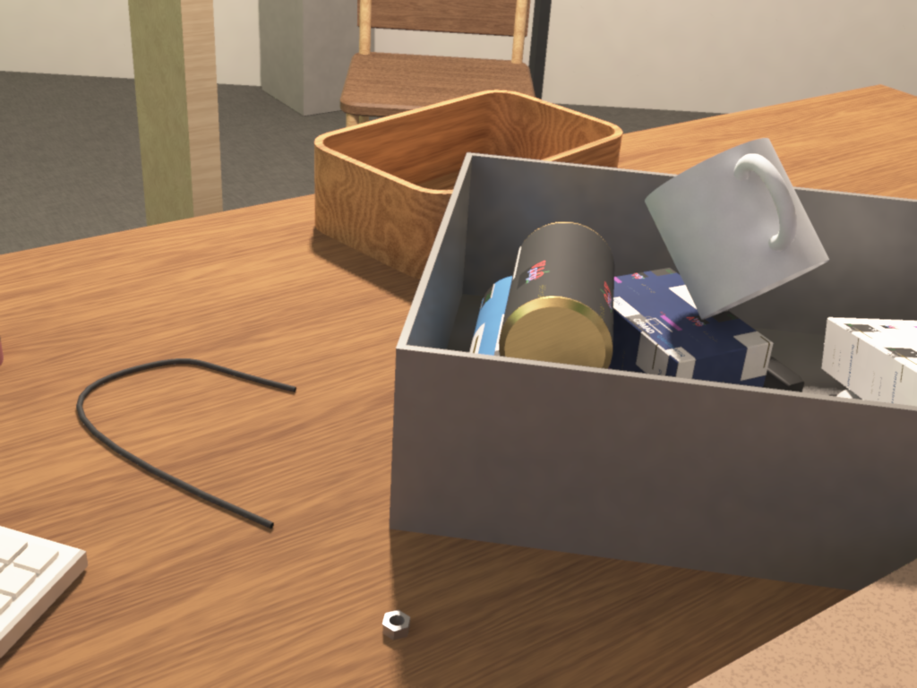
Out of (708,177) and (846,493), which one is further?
(708,177)

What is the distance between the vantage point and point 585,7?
3.858m

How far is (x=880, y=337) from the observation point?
72.9 centimetres

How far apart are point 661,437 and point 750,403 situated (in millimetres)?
50

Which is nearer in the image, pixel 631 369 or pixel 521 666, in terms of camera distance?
pixel 521 666

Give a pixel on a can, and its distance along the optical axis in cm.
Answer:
(561,298), 63.2 cm

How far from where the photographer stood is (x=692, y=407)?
57.7cm

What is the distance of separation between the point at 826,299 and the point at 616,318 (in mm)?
210

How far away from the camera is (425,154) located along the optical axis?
1083mm

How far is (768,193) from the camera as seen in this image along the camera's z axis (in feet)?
2.230

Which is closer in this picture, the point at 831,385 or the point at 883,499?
the point at 883,499

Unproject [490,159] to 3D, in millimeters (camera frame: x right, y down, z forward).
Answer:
(24, -138, 837)

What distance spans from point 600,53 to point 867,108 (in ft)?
8.625

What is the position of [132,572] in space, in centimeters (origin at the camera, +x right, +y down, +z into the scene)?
(-17.4, 12.2, 59.8)

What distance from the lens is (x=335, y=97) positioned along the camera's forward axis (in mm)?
3766

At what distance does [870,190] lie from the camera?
3.813 ft

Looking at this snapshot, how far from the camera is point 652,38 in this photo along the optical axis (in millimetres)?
3913

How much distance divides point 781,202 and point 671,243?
87 mm
